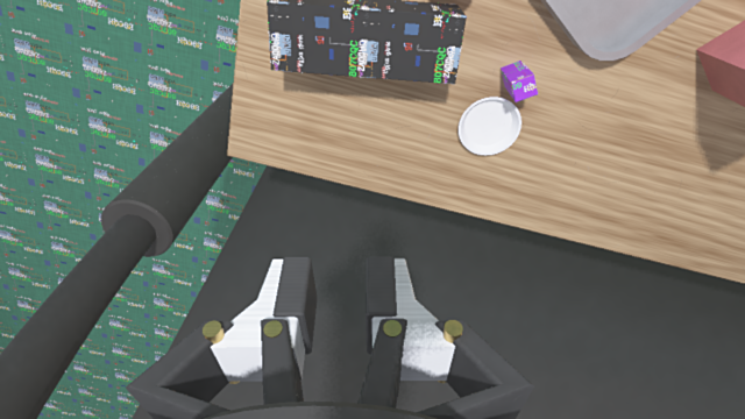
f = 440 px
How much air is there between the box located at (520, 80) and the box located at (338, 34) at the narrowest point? 5.3 centimeters
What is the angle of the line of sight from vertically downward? 33°
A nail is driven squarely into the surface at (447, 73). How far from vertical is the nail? 0°
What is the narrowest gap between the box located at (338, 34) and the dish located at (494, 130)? 4.6 centimeters
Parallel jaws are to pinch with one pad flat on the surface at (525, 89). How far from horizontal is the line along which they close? 90°
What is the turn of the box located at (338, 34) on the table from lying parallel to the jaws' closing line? 4°
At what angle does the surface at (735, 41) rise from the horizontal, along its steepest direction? 90°
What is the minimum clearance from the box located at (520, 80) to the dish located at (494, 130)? 0.9 centimeters
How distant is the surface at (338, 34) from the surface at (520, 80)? 17.1 centimeters
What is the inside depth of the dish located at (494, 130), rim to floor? 0.9 centimeters
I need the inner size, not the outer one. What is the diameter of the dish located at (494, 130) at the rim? 6.1 centimeters
